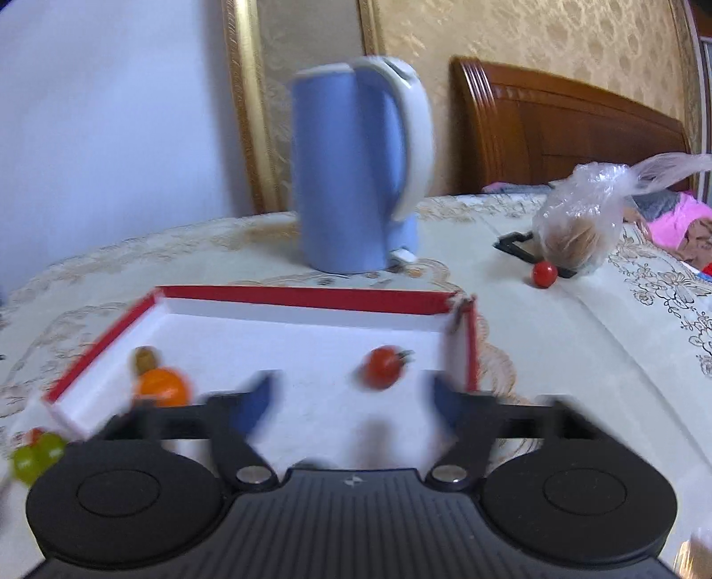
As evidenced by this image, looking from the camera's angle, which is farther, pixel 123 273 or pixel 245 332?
pixel 123 273

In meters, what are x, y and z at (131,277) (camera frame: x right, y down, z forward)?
(-0.367, -0.034, 0.465)

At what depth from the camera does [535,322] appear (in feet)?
0.865

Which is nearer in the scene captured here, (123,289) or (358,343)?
(358,343)

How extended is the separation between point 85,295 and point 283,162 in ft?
1.962

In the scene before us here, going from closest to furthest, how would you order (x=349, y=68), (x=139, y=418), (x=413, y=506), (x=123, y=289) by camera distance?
(x=413, y=506) → (x=139, y=418) → (x=349, y=68) → (x=123, y=289)

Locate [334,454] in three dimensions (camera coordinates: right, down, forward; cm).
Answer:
(-1.1, 9.3, 18.3)

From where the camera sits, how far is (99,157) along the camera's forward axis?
2.414 ft

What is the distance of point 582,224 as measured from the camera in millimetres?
267

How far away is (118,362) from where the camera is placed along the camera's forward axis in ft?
0.883

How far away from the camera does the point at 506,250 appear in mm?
385

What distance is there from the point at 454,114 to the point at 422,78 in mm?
154

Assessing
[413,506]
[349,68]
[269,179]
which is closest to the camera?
[413,506]

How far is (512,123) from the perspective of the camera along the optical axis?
845 millimetres

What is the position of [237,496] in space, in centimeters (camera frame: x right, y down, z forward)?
(-2.1, 3.7, 5.2)

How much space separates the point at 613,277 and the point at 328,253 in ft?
1.134

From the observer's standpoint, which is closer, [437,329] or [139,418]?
[139,418]

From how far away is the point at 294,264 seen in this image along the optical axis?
16.52 inches

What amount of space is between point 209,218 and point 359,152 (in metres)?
0.764

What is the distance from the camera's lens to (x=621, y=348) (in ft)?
0.701

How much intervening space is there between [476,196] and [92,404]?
26.91 inches

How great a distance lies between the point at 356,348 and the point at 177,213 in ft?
2.898

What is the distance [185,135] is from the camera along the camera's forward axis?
31.39 inches
